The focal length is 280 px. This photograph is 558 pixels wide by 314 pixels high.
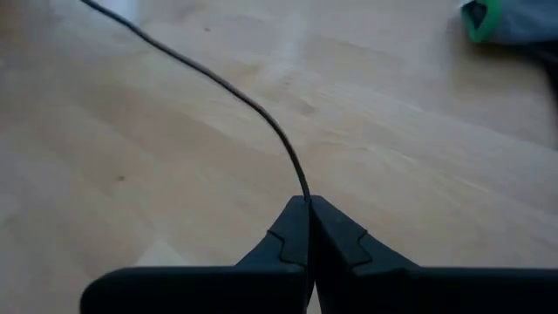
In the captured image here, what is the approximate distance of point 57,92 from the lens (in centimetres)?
28.4

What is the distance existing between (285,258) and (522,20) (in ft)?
0.766

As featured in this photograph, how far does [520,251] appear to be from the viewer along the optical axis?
15.0 cm

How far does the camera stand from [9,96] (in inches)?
11.54

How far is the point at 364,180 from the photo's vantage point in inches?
7.27

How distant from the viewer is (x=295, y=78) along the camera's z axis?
0.792 ft

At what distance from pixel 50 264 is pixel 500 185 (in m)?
0.294

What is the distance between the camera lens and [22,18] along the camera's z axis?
0.375 meters

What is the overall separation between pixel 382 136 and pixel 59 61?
13.72 inches

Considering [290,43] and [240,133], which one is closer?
[240,133]

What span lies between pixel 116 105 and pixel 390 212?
0.249 meters

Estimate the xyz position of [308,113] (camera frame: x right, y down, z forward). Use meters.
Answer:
(0.019, -0.034, 0.220)

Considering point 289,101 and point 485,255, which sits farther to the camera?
point 289,101

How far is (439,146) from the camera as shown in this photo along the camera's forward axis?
0.188 m

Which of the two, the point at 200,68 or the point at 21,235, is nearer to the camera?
the point at 21,235

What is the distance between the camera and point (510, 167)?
0.173m

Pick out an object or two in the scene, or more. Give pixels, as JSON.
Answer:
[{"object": "wire", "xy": [306, 194]}]

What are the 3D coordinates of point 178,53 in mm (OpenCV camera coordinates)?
(-105, -105, 284)
